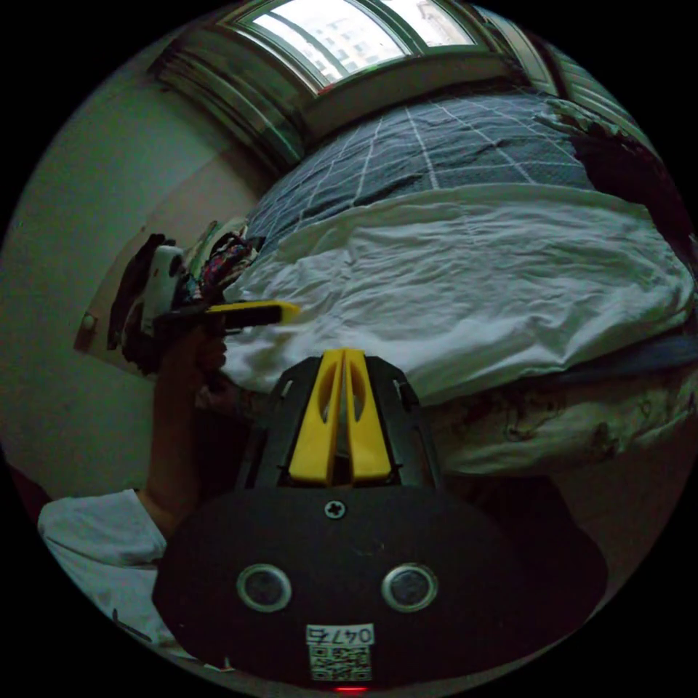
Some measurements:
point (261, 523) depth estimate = 4.1 cm
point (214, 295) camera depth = 71.4 cm
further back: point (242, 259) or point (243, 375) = point (242, 259)
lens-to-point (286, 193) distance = 99.8 cm
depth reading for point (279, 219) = 77.8 cm
